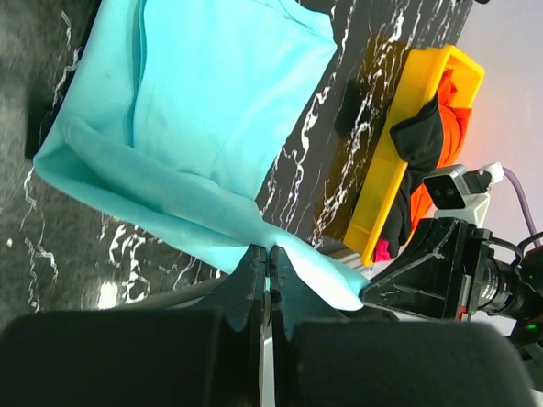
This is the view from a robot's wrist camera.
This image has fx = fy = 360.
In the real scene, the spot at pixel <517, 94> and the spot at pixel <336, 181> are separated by 42.5 centimetres, point to point.
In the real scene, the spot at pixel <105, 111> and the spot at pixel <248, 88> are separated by 13.4 centimetres, point to point.
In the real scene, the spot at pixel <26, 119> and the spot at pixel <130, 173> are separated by 7.0 centimetres, point to point.
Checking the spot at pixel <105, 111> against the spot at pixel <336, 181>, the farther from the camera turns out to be the spot at pixel <336, 181>.
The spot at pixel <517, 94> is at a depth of 67.0 centimetres.
